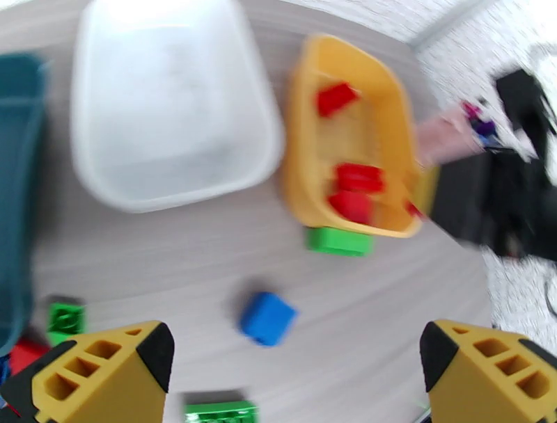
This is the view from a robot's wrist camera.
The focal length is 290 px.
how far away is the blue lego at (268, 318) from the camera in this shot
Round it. 23 centimetres.
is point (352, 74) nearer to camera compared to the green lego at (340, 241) No.
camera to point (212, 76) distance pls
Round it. 29 centimetres.
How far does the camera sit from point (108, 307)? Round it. 19 centimetres.
